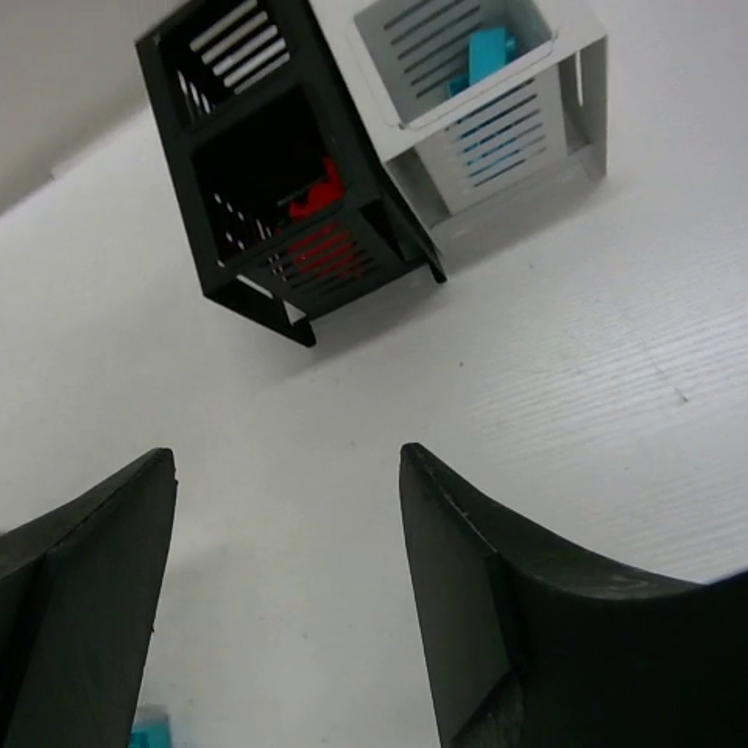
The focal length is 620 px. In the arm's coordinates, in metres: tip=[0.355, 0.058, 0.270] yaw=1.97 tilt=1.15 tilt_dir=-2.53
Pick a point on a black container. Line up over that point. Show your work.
Black container: pixel (299, 225)
Going straight down, the gripper lands at: (482, 493)
Offset right in the picture ≈ -0.054 m
Offset up in the picture ≈ 0.128 m
Picture right, in the arm's axes = (cos(yaw), sin(yaw)) = (cos(1.97), sin(1.97)) = (-0.389, 0.921)
Picture up, in the arm's axes = (-sin(yaw), cos(yaw)) = (-0.921, -0.389)
Move = offset right * picture right + offset up * picture up = -0.054 * (-0.389, 0.921) + 0.128 * (-0.921, -0.389) = (-0.097, -0.100) m
Goal = tip + move = (0.355, 0.058) + (-0.097, -0.100) = (0.258, -0.042) m
Length of the move = sqrt((-0.097)^2 + (-0.100)^2) = 0.139 m
Already lined up (within 0.02 m)? 0.139 >= 0.02, so no
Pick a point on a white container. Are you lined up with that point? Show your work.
White container: pixel (466, 151)
Going straight down, the gripper lands at: (482, 493)
Offset right in the picture ≈ 0.022 m, ignoring height (the point only appears left of the landing spot because of the viewpoint)
Offset up in the picture ≈ 0.172 m
Picture right, in the arm's axes = (cos(yaw), sin(yaw)) = (cos(1.97), sin(1.97)) = (-0.389, 0.921)
Picture up, in the arm's axes = (-sin(yaw), cos(yaw)) = (-0.921, -0.389)
Move = offset right * picture right + offset up * picture up = 0.022 * (-0.389, 0.921) + 0.172 * (-0.921, -0.389) = (-0.167, -0.047) m
Goal = tip + move = (0.355, 0.058) + (-0.167, -0.047) = (0.188, 0.011) m
Length of the move = sqrt((-0.167)^2 + (-0.047)^2) = 0.173 m
Lined up (within 0.02 m)? 0.173 >= 0.02, so no
